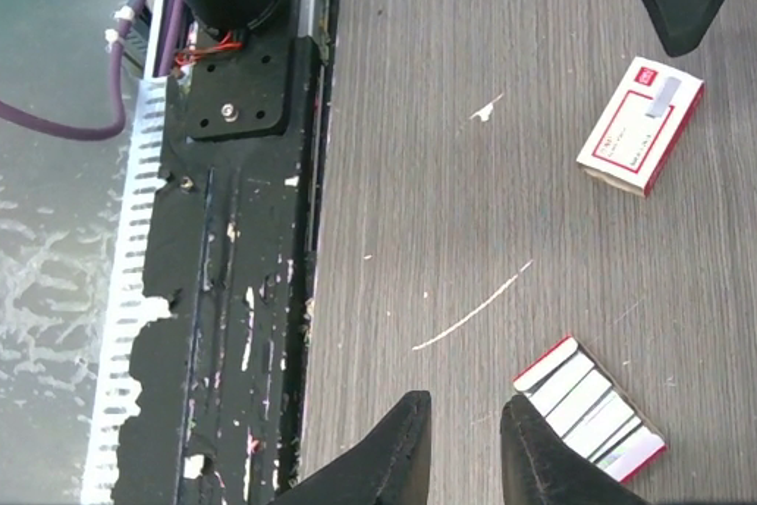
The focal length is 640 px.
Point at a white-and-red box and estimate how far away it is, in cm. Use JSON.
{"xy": [657, 96], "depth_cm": 33.1}
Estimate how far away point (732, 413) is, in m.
0.30
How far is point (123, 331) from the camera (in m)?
0.39
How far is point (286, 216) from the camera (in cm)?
38.3
